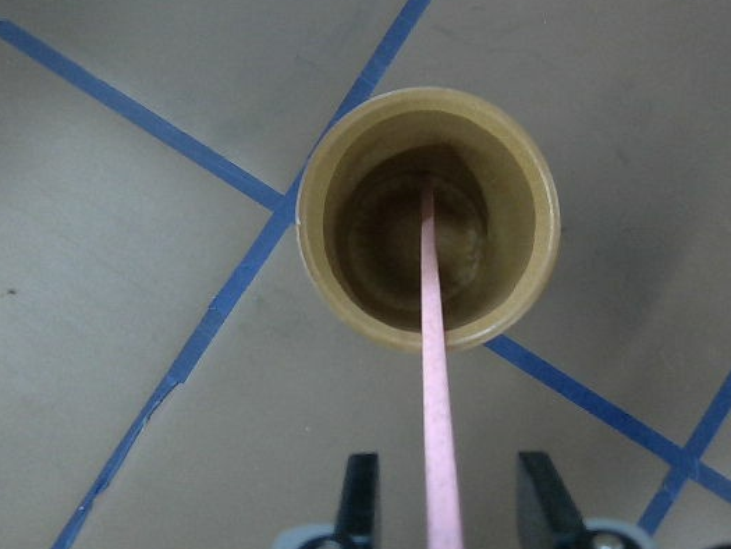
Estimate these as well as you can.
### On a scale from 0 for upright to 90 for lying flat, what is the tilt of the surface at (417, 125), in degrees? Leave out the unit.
3

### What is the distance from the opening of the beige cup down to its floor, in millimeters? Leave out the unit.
117

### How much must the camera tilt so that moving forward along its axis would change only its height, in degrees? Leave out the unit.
3

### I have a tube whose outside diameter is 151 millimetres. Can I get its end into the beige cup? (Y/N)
N

